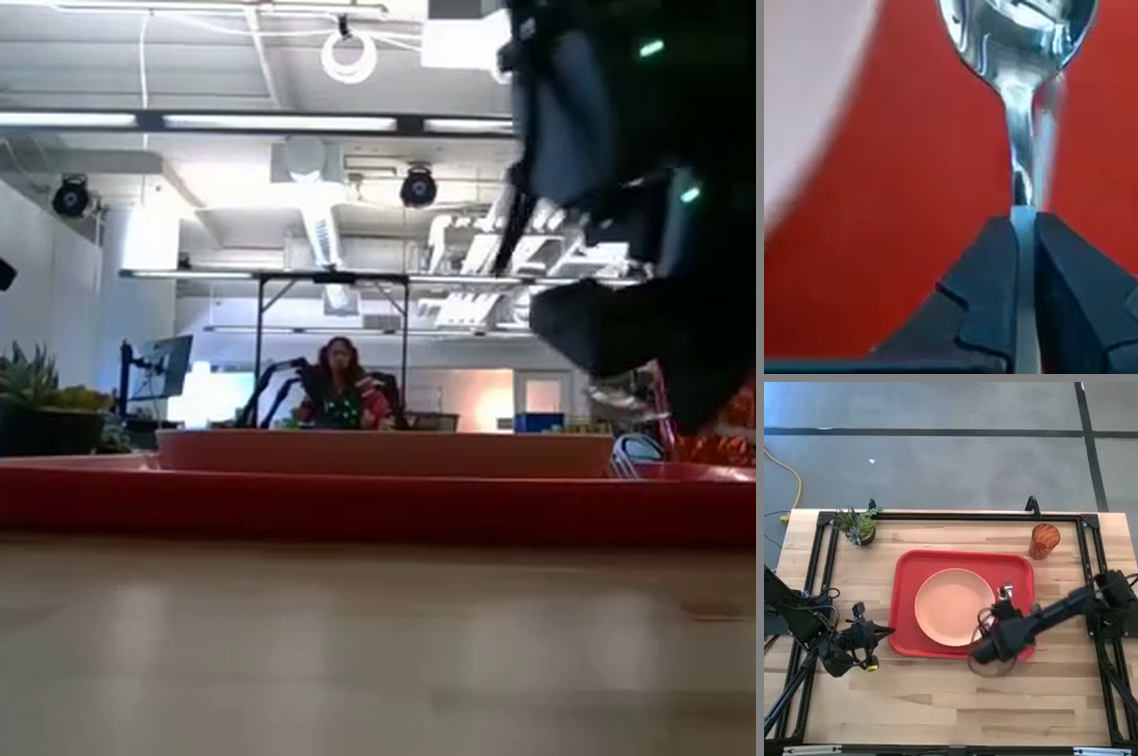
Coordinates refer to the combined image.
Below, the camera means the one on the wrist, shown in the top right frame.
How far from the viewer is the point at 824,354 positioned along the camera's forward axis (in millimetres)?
141

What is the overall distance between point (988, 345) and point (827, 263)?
91mm

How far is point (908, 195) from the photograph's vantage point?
0.16m

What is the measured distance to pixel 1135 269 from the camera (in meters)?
0.17

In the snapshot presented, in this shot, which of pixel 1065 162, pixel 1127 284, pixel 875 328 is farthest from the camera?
pixel 1065 162

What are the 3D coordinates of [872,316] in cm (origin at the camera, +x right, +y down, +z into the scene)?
(-2.0, 3.3, 14.6)

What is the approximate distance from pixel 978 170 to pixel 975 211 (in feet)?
0.04

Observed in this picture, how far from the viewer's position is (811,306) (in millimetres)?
142

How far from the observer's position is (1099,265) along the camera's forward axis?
8.2 centimetres

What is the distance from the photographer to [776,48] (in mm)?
142

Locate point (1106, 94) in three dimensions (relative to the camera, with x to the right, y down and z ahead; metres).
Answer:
(0.052, -0.031, 0.183)

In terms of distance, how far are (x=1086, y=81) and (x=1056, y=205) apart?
0.04 m

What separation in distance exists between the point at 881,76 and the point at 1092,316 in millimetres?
110

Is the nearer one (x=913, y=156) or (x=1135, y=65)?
(x=913, y=156)

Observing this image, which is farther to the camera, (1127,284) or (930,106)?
(930,106)

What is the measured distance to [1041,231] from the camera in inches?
3.76

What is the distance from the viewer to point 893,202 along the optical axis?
15.4cm
